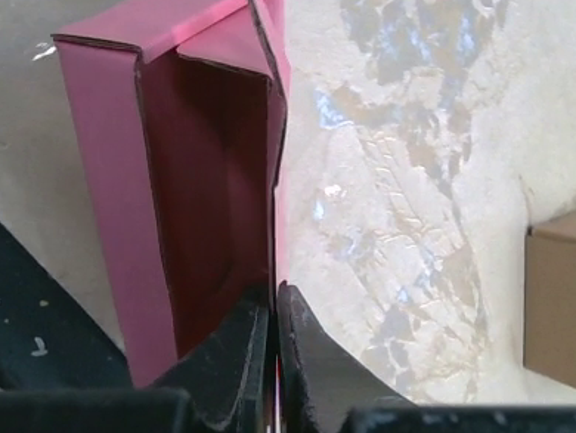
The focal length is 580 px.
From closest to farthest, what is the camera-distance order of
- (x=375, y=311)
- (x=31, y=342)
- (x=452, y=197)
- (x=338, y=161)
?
1. (x=31, y=342)
2. (x=338, y=161)
3. (x=375, y=311)
4. (x=452, y=197)

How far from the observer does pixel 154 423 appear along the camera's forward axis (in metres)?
0.033

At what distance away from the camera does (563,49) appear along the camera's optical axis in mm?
368

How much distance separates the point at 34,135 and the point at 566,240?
0.965 feet

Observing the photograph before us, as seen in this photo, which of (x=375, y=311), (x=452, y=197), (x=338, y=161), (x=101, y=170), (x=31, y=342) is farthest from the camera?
(x=452, y=197)

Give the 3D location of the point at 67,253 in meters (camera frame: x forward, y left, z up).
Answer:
(0.219, 0.084, -0.014)

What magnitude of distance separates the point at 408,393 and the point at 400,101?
0.163 meters

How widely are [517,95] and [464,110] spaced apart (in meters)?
0.047

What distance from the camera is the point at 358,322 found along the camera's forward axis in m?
0.302

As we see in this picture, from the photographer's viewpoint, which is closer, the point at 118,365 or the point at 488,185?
the point at 118,365

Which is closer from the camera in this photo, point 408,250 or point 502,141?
point 408,250

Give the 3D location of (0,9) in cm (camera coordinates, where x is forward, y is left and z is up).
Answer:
(19.8, 9.9, 7.1)

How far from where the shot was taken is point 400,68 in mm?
298

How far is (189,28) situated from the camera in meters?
0.132

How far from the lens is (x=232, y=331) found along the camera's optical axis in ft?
0.345

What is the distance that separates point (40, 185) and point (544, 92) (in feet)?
0.982

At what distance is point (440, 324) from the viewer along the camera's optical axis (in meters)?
0.337

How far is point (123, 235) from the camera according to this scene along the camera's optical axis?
0.492 ft

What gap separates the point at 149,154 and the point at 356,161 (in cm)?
17.1

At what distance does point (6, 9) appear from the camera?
19.9 cm

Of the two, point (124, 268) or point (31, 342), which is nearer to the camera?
point (124, 268)

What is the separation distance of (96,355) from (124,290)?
0.086 m

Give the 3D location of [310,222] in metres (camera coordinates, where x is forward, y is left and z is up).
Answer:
(0.279, -0.011, -0.003)
